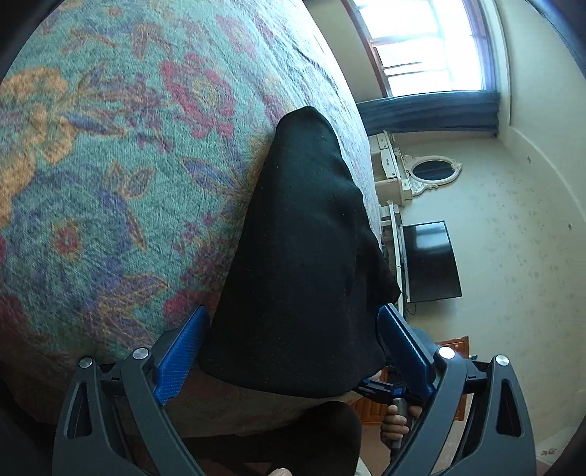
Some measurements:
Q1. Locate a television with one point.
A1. (432, 260)

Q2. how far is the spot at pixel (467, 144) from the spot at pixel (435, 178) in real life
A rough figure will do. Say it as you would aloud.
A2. One hundred ten centimetres

